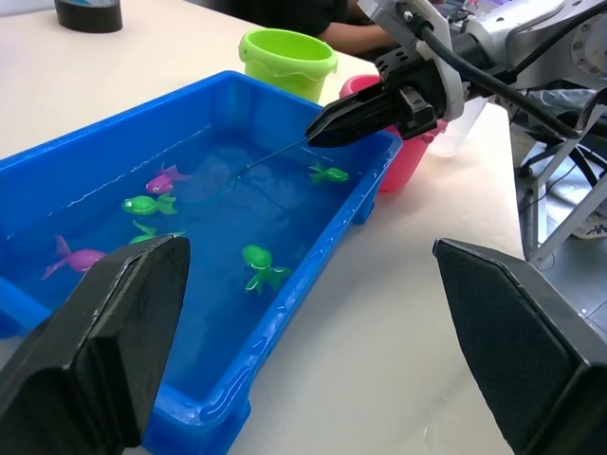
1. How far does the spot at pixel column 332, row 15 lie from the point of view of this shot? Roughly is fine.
about 88cm
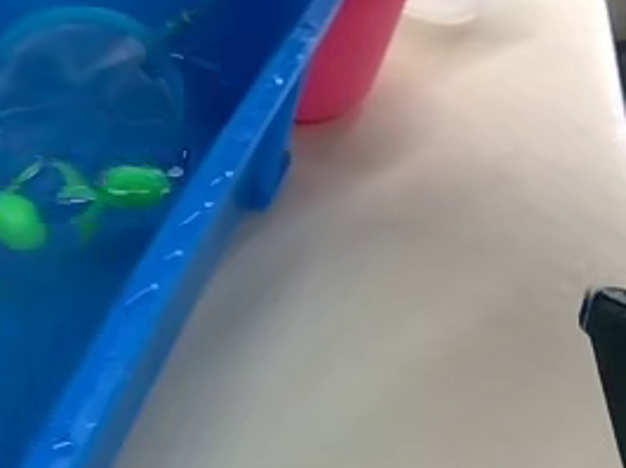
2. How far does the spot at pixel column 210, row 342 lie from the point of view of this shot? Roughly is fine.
about 26cm
